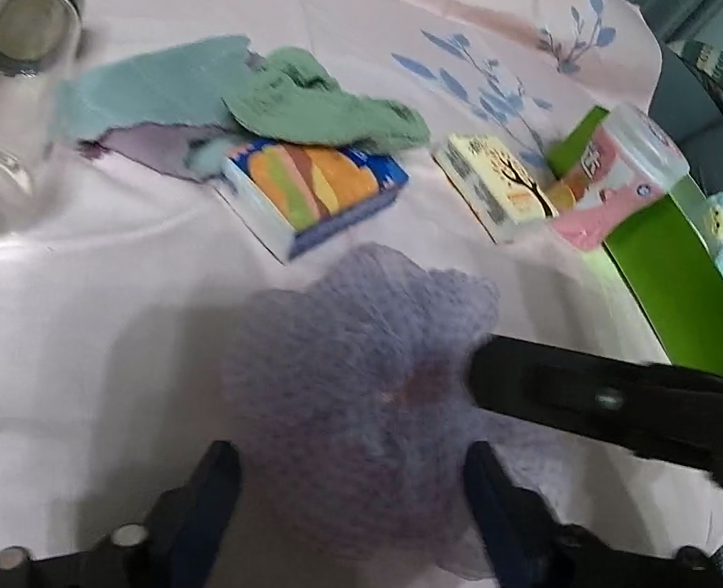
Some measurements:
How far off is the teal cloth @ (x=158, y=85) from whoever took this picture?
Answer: 18.5 centimetres
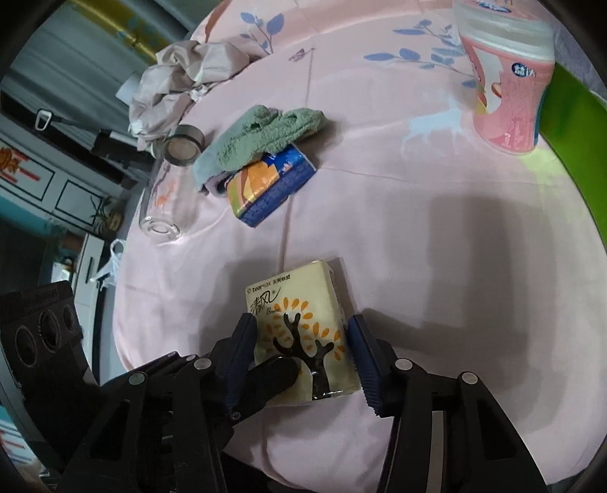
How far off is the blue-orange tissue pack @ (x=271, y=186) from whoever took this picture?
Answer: 16.6 centimetres
